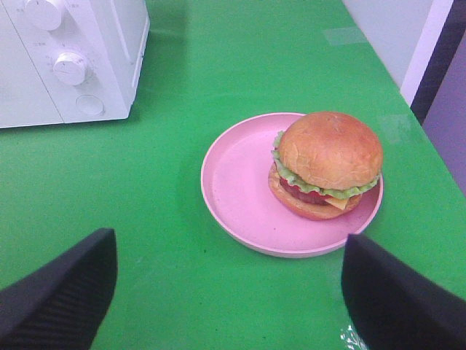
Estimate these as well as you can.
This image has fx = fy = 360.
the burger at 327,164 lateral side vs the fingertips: right
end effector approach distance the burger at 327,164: 22.3cm
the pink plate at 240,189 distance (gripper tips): 32.2cm
